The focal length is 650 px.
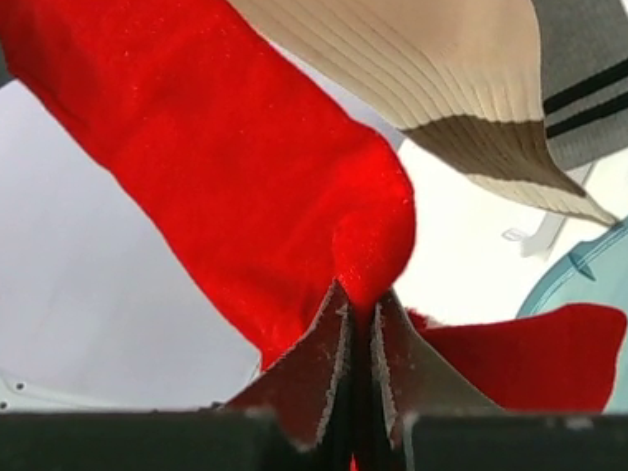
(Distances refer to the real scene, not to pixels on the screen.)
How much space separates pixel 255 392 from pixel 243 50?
10.1cm

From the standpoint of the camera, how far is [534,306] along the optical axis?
37.2 cm

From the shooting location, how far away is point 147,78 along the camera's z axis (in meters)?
0.165

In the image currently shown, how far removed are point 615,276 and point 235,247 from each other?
264 millimetres

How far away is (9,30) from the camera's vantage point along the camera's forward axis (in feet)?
0.576

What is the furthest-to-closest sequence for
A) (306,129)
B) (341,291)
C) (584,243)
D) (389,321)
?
(584,243)
(306,129)
(341,291)
(389,321)

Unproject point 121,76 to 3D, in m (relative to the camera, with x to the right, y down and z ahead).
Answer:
(-0.049, -0.041, 0.168)

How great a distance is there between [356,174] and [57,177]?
0.690 meters

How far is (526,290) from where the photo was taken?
499mm

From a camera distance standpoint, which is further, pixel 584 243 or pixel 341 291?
pixel 584 243

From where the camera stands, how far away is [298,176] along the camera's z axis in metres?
0.158

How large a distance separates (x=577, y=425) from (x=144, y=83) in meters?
0.152

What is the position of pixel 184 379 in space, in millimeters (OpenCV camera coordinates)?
(-172, 193, 899)

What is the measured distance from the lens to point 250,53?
161 mm

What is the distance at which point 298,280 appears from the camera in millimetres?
157

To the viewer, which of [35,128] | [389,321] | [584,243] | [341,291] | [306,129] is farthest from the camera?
[35,128]

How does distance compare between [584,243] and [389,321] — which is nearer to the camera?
[389,321]

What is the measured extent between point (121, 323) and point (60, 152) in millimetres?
228

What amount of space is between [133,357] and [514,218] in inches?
21.49

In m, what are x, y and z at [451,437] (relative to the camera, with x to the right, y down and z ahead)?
(0.007, 0.011, 0.034)

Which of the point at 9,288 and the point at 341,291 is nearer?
the point at 341,291

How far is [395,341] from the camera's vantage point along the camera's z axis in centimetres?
10.5

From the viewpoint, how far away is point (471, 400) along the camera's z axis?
3.22 inches
